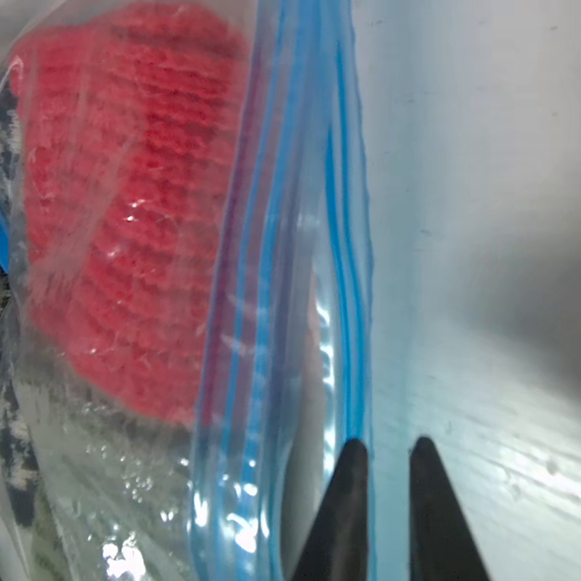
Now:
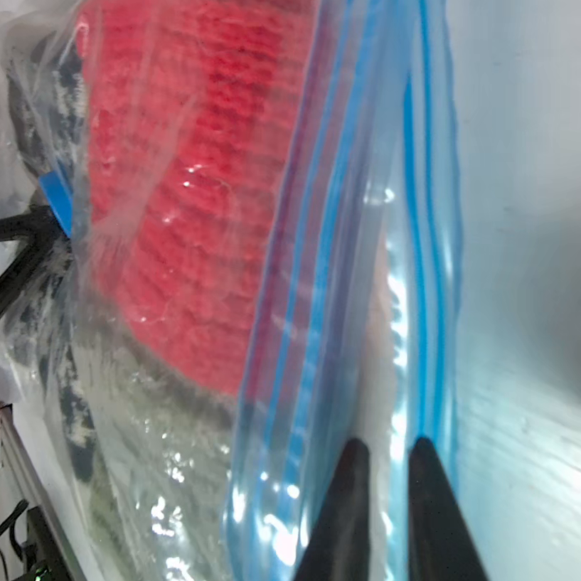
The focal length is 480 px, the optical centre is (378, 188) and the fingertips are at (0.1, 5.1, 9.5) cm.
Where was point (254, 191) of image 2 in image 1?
[192, 224]
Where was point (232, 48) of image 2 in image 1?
[166, 90]
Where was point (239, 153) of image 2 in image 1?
[176, 189]
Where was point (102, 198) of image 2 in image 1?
[40, 234]
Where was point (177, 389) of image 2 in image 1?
[119, 420]
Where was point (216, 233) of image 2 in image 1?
[156, 266]
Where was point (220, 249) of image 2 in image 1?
[160, 281]
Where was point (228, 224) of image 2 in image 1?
[167, 256]
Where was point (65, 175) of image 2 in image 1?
[1, 210]
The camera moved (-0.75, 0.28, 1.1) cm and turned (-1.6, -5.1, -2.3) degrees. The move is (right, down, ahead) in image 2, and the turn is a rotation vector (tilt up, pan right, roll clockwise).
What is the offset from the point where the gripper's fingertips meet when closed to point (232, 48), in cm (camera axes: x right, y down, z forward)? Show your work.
In image 1: (166, 90)
Lens distortion: small, but non-square pixels can throw off triangulation
Estimated depth ≈ 12.7 cm
Right of the camera ≈ -3.9 cm
Down from the camera ≈ -3.5 cm
From the fingertips = (right, down, depth) − fingertips = (-3.9, -3.5, 12.7) − (0.1, 5.1, 9.5) = (-4.0, -8.6, 3.2) cm
Would the fingertips close on that exact spot? no
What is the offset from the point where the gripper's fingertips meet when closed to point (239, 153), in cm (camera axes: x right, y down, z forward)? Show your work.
In image 1: (176, 189)
Lens distortion: small, but non-square pixels can throw off triangulation
Estimated depth ≈ 12.8 cm
Right of the camera = (x − centre x) × depth / focal length = (239 − 378) × 12.8 / 480 = -3.7 cm
Down from the camera = (y − centre y) × depth / focal length = (153 − 188) × 12.8 / 480 = -0.9 cm
From the fingertips = (right, down, depth) − fingertips = (-3.7, -0.9, 12.8) − (0.1, 5.1, 9.5) = (-3.8, -6.0, 3.3) cm
Would the fingertips close on that exact spot? no
